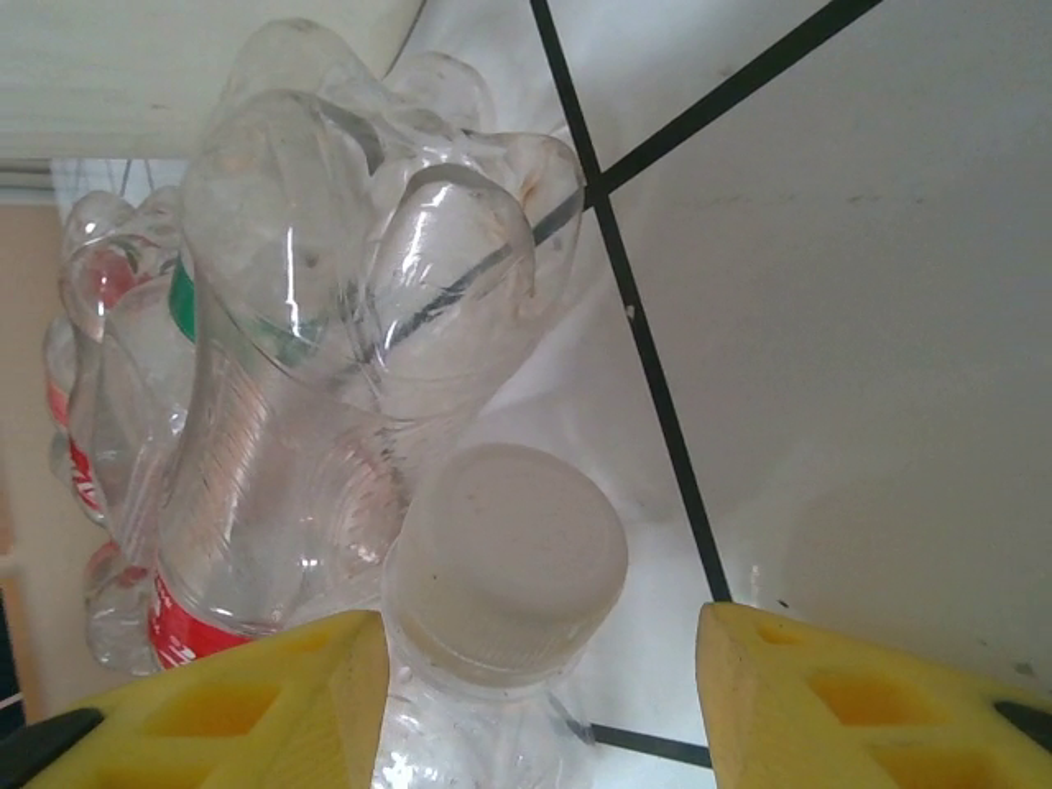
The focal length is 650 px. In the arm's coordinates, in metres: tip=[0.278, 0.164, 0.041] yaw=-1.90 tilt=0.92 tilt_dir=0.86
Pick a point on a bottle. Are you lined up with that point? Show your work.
Bottle: at (466, 645)
Spot straight below the gripper: (676, 579)
Gap right in the picture ≈ 0.002 m
Gap up in the picture ≈ 0.005 m (as if seen from straight overhead; perspective puts the point's pixel below the landing spot)
Picture right, in the arm's axes = (cos(yaw), sin(yaw)) = (cos(-1.90), sin(-1.90)) = (-0.323, -0.946)
Picture up, in the arm's axes = (-sin(yaw), cos(yaw)) = (0.946, -0.323)
Move = gap right * picture right + gap up * picture up = 0.002 * (-0.323, -0.946) + 0.005 * (0.946, -0.323) = (0.004, -0.004) m
Goal = tip + move = (0.278, 0.164) + (0.004, -0.004) = (0.282, 0.160) m
Distance to move = sqrt(0.004^2 + (-0.004)^2) = 0.006 m
Lined up (within 0.02 m)? 0.006 < 0.02, so yes
